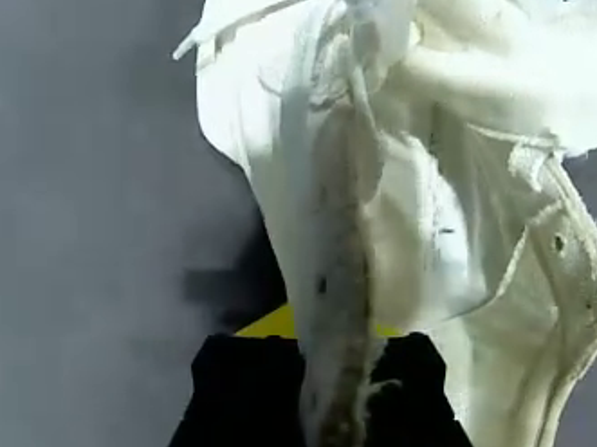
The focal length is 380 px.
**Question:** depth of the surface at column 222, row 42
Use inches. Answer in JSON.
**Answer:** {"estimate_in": 7.2}

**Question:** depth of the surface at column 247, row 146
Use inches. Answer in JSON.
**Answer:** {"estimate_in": 7.1}

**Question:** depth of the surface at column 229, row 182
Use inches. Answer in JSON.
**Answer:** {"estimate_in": 6.9}

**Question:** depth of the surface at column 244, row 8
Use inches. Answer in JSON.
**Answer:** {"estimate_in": 7.2}

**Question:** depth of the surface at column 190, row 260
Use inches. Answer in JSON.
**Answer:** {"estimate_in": 7.0}

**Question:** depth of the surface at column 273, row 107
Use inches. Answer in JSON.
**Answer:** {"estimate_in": 7.4}

